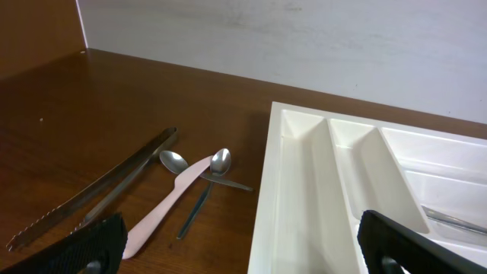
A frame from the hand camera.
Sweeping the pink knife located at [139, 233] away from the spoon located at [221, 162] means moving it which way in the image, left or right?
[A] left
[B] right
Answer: [A] left
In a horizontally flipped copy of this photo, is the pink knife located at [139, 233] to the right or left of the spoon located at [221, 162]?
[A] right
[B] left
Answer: [A] right
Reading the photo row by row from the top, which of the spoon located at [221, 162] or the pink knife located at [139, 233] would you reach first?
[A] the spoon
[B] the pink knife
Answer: [A] the spoon
